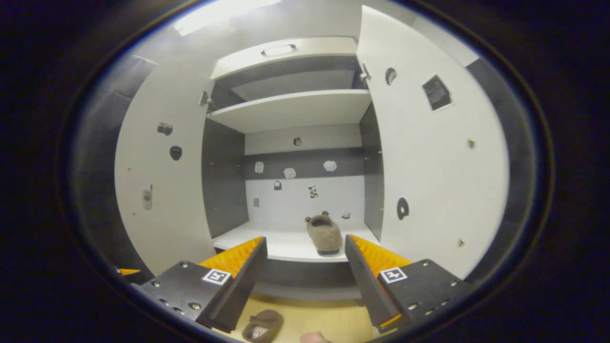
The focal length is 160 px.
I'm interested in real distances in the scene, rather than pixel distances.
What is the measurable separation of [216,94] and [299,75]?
0.300 meters

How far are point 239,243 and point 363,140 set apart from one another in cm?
58.9

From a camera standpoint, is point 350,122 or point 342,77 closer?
point 342,77

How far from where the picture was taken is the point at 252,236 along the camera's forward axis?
468mm

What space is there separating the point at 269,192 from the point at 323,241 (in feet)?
1.259

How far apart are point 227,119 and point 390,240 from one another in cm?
60.3

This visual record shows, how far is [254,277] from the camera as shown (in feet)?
0.298

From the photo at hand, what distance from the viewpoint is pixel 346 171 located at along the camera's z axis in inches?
23.00

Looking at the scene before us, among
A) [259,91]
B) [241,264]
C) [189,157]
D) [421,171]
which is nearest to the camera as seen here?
[241,264]

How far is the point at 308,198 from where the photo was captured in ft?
2.008

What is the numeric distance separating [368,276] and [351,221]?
0.541 meters

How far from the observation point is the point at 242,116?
441 millimetres

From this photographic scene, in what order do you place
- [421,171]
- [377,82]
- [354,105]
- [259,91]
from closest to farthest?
1. [421,171]
2. [377,82]
3. [354,105]
4. [259,91]

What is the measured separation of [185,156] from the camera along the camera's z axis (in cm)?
29.7

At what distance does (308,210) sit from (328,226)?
257 millimetres

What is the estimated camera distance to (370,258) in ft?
0.307

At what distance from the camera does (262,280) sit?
1.332ft

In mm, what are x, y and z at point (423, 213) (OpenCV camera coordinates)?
(153, 56, 150)

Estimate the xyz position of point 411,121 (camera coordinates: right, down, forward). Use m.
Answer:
(0.147, -0.085, 0.163)

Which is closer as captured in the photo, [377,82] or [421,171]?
[421,171]

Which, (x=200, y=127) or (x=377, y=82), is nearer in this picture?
(x=377, y=82)

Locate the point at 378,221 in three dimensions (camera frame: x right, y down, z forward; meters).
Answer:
(0.204, 0.148, 0.376)

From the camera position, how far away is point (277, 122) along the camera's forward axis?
0.542 m
